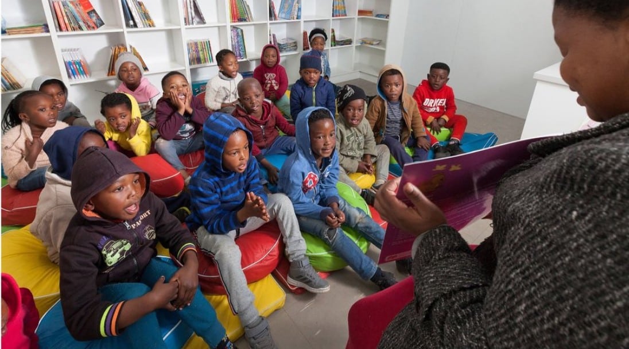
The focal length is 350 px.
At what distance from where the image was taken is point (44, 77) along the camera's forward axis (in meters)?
2.97

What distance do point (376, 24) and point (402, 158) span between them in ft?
11.6

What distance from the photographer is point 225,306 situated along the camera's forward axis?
1.68 metres

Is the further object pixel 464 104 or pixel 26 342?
pixel 464 104

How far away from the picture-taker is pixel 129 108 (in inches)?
104

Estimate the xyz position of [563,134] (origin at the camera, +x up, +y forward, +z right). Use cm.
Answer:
(6, 55, 39)

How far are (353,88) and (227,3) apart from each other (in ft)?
7.55

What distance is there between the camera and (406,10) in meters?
5.23

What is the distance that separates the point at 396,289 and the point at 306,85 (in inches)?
108

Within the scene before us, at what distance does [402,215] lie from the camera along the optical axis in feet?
2.40

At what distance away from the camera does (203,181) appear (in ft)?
5.62

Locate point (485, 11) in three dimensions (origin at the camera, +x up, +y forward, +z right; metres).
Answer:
(2.10, 4.52, 2.21)

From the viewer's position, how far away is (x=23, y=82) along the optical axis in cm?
320

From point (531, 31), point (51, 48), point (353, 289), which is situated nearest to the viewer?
point (353, 289)

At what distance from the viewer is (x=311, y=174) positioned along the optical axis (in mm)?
2080

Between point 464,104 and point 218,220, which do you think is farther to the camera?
point 464,104

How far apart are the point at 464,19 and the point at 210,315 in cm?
491

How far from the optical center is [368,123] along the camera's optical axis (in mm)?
2816

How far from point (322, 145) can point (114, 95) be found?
166 cm

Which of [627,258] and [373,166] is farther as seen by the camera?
[373,166]

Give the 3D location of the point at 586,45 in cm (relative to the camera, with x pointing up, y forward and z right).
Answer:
(17, 47, 37)

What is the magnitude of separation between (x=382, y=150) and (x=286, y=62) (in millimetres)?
2948

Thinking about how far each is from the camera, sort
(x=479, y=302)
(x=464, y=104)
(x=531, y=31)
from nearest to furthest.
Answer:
(x=479, y=302), (x=531, y=31), (x=464, y=104)
